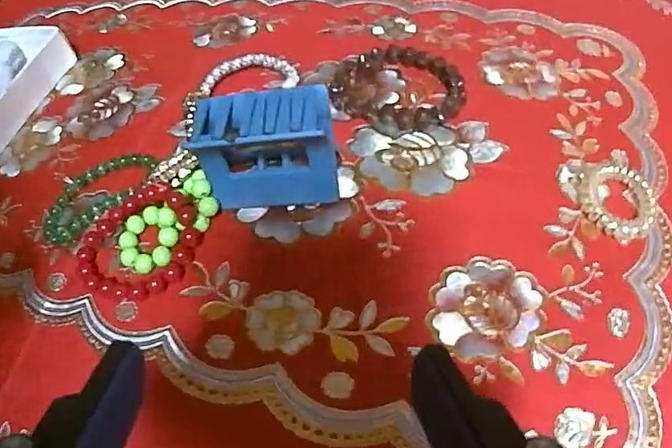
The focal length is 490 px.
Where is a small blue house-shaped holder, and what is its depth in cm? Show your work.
Position in the image: (262, 147)
Opposite edges: (197, 156), (333, 142)
Size in pixels = √((333 − 197)² + (156 − 142)²) = 137 px
Real size ≈ 6.2 cm
Distance from the camera = focal length × real size / size in pixels = 490 × 6.2 / 137 = 22.2 cm
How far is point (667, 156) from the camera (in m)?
0.194
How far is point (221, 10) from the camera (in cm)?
34.8
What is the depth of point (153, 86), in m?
0.311
